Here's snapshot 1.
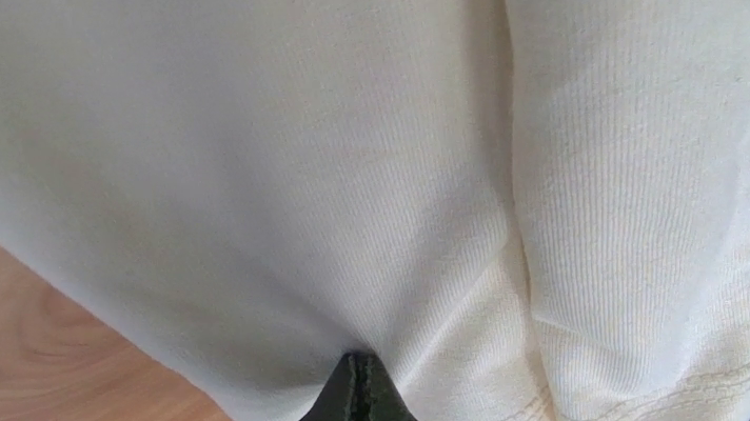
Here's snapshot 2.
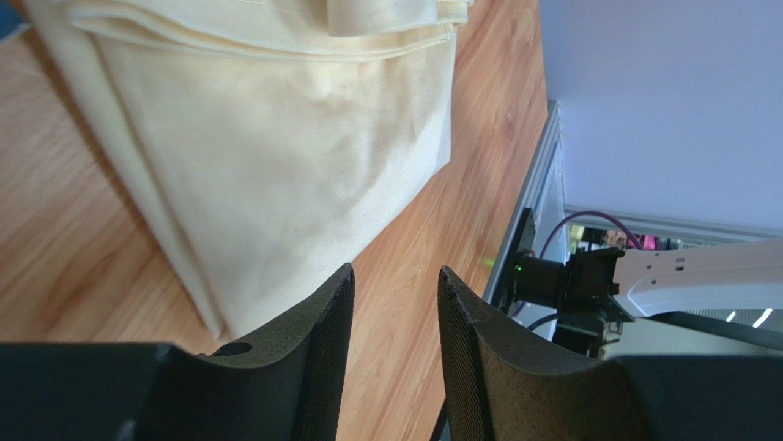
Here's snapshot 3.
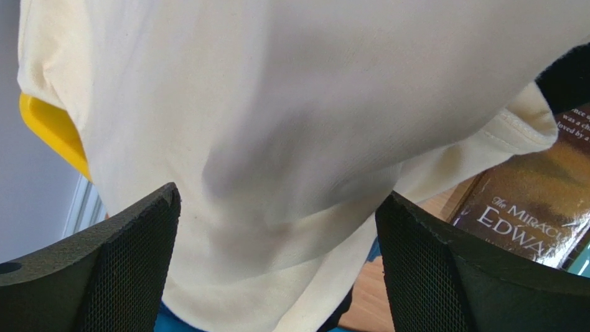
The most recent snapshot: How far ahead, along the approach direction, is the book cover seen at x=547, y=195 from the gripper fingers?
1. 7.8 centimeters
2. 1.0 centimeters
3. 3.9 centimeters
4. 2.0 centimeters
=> 3.
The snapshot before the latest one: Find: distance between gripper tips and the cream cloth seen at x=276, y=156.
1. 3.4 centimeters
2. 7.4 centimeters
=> 2.
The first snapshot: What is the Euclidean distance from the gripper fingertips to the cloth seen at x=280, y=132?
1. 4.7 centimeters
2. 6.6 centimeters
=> 2.
